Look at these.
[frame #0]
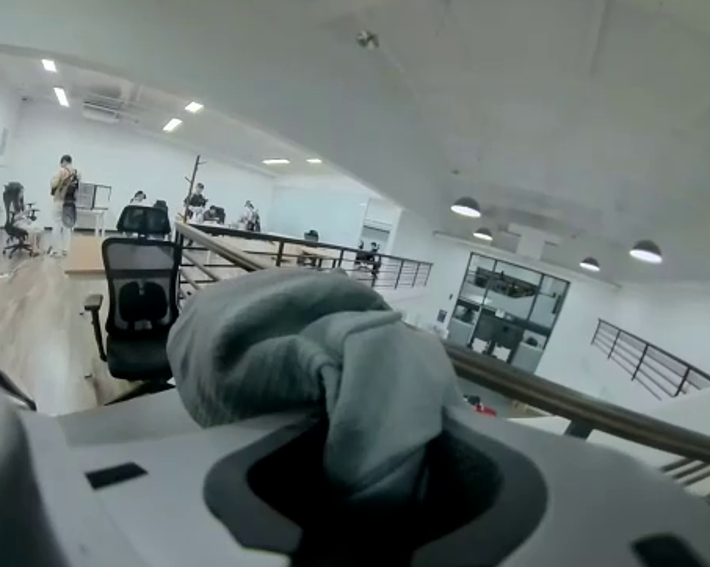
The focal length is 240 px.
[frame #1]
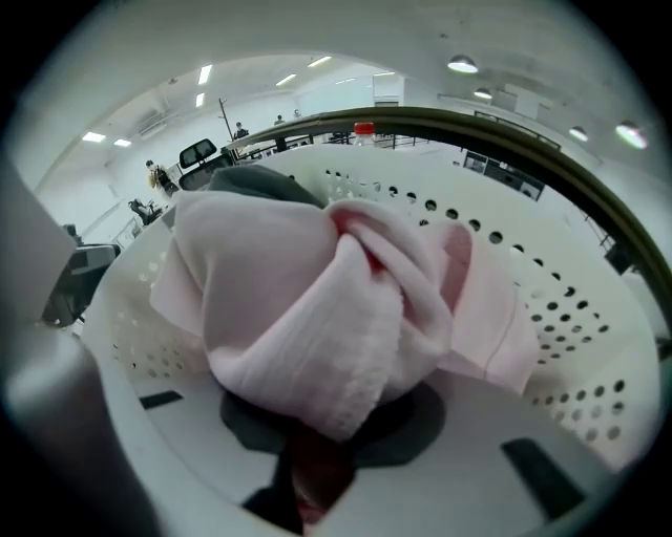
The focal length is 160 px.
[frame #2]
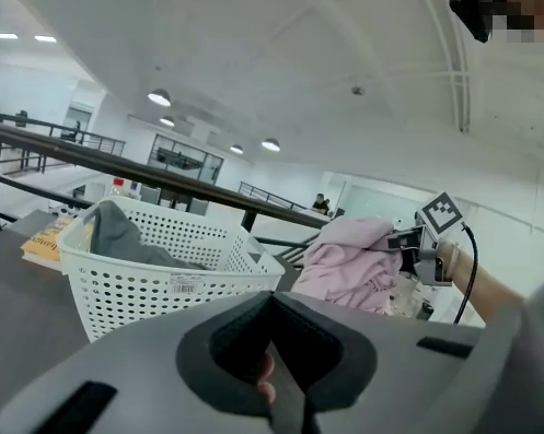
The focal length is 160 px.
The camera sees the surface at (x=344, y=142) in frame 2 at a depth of 3.83 meters.
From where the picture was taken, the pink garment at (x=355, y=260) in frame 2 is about 0.29 meters away.
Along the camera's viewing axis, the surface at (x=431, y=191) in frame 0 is 4.92 meters out.
